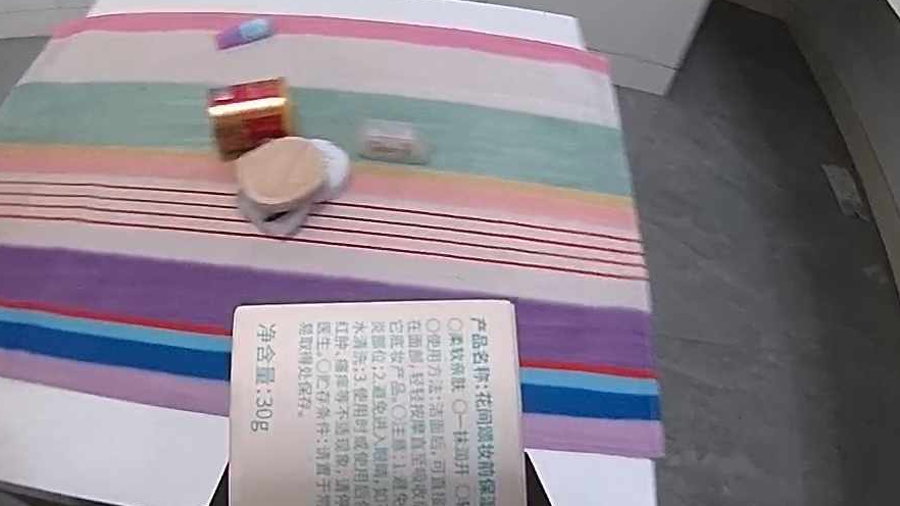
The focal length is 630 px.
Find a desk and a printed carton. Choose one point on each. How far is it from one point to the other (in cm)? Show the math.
Desk: pixel (66, 437), depth ≈ 38.2 cm
Printed carton: pixel (372, 467), depth ≈ 8.6 cm
Gap in the image plane ≈ 21.7 cm
Depth gap = 38.2 - 8.6 = 29.6 cm
Distance = √(gap in the image plane² + depth gap²) = √(21.7² + 29.6²) = 36.7 cm
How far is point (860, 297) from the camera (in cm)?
101.1
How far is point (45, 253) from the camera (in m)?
0.45
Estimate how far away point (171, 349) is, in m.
0.42
